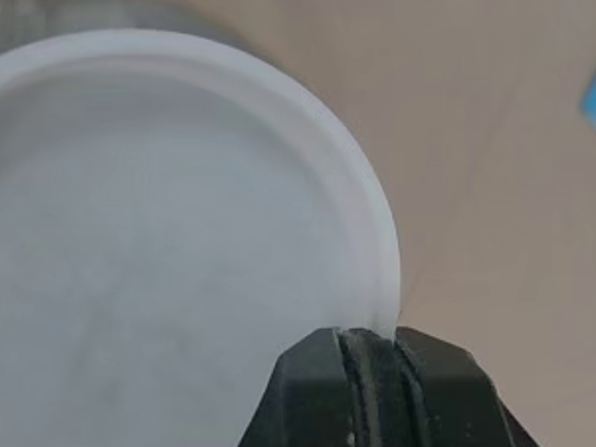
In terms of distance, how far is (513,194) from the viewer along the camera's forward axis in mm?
326

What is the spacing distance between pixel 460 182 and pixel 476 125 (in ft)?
0.08

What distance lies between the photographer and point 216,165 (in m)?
0.10

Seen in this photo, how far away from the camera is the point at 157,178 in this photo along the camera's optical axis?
0.10 m

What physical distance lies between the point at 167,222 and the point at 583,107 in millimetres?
291

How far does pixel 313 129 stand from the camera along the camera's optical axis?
0.10 meters

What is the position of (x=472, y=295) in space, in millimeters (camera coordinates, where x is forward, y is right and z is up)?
(316, 72, -30)

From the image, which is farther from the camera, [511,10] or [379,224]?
[511,10]

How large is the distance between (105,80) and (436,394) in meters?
0.05

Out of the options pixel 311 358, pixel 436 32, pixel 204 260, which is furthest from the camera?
pixel 436 32

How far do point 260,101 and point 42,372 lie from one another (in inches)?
1.72

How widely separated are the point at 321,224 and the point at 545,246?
258 mm

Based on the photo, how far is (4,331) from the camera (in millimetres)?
94

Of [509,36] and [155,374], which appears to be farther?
[509,36]

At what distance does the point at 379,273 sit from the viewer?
10.3 centimetres

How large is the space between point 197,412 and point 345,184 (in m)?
0.04

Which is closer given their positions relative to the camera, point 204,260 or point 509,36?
point 204,260

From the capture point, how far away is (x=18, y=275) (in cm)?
9.4

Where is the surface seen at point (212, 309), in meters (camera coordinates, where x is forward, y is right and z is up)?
(0.102, -0.011, -0.011)

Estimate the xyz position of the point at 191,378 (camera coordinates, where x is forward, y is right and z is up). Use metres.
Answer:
(0.103, -0.014, -0.021)

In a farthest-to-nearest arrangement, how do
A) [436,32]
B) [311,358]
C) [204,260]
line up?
1. [436,32]
2. [204,260]
3. [311,358]

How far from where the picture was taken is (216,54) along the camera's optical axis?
0.09 metres

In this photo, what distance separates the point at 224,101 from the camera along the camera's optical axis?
97mm
